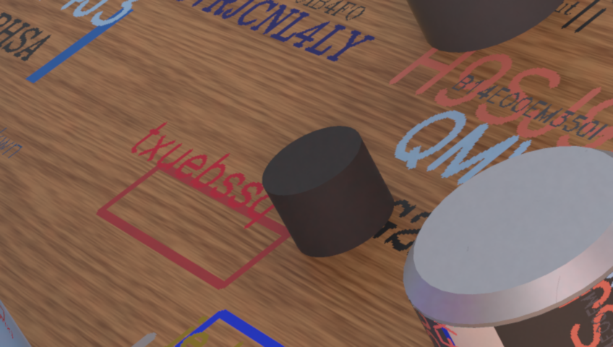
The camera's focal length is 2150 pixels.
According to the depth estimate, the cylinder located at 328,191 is 69 cm from the camera.
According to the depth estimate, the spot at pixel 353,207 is 70 cm from the camera.
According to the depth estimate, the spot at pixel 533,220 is 42 cm from the camera.
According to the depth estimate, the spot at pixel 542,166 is 43 cm from the camera.
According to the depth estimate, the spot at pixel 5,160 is 88 cm from the camera.
